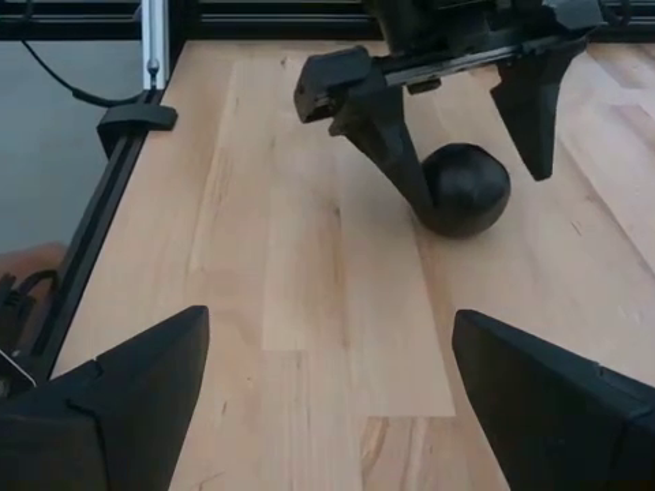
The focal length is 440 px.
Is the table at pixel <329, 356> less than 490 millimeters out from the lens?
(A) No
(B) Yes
(B) Yes
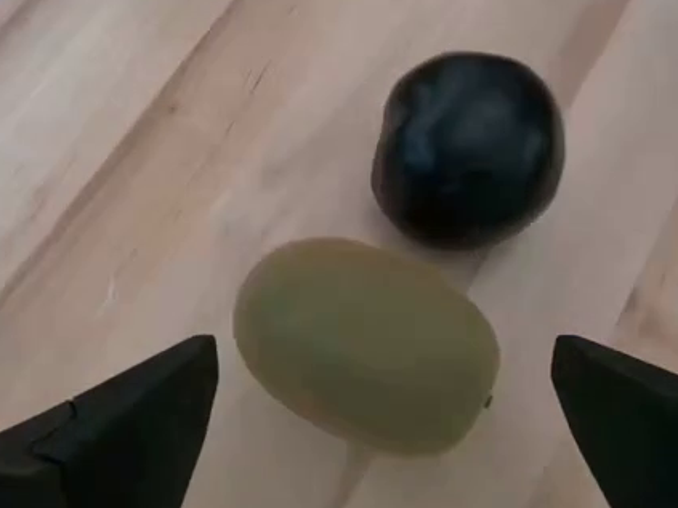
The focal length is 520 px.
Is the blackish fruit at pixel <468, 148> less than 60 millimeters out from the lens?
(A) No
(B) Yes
(A) No
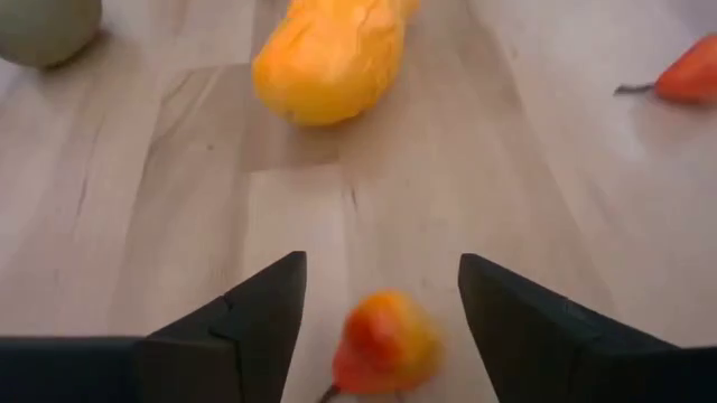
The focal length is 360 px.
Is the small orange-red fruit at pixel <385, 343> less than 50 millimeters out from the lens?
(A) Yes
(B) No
(B) No
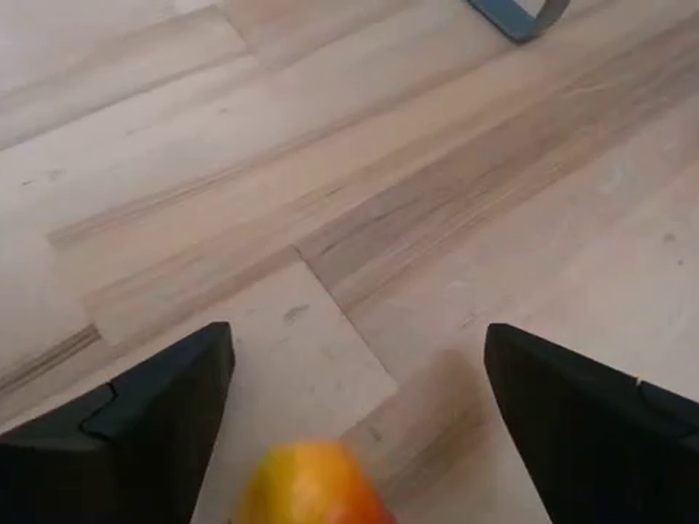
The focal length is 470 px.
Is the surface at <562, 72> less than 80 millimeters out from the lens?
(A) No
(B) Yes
(A) No
